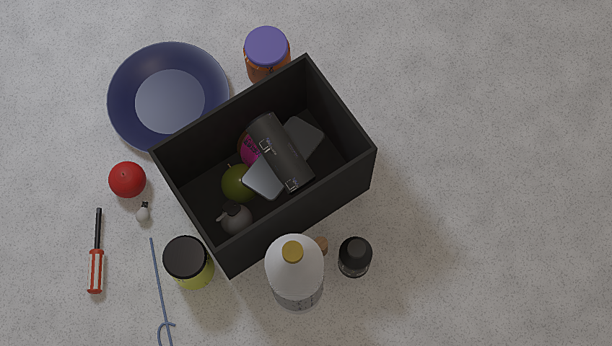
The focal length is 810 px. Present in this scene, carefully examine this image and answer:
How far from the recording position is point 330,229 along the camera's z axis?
1453 mm

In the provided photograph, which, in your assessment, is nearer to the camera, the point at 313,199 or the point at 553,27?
the point at 313,199

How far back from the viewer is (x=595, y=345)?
1.384 meters

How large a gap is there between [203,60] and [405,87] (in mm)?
386

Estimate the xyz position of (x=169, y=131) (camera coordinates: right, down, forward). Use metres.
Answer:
(-0.254, -0.077, 1.511)

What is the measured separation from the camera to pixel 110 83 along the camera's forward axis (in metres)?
1.522

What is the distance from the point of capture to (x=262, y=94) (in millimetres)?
1342

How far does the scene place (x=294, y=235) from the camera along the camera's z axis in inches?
47.32

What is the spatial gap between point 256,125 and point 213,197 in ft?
0.780

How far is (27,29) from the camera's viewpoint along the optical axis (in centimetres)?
158.6

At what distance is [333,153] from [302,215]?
0.631 ft

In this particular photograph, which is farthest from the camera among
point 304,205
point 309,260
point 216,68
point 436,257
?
point 216,68

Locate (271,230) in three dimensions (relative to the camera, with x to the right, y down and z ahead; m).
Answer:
(-0.055, 0.092, 1.305)

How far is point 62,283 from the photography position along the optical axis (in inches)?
56.31

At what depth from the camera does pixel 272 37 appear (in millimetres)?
1451

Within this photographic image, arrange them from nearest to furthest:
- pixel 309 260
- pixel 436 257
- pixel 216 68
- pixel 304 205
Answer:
pixel 309 260 → pixel 304 205 → pixel 436 257 → pixel 216 68

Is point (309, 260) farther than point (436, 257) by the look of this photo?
No

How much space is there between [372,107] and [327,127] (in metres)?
0.113

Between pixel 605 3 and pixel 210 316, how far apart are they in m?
0.962

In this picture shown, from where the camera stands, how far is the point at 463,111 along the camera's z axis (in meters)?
1.519

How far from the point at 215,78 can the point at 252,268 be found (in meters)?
0.369

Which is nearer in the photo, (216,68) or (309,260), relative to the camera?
(309,260)

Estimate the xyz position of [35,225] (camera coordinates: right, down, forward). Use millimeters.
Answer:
(-488, 95, 1463)
